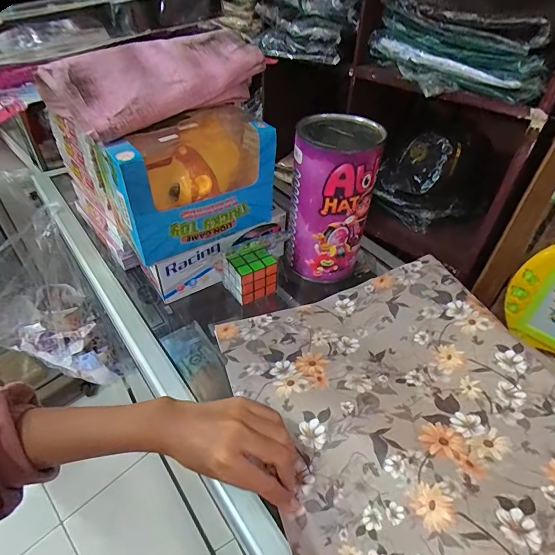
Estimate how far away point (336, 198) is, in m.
0.438
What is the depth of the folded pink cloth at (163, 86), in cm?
38.1
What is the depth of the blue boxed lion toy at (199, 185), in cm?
42.3
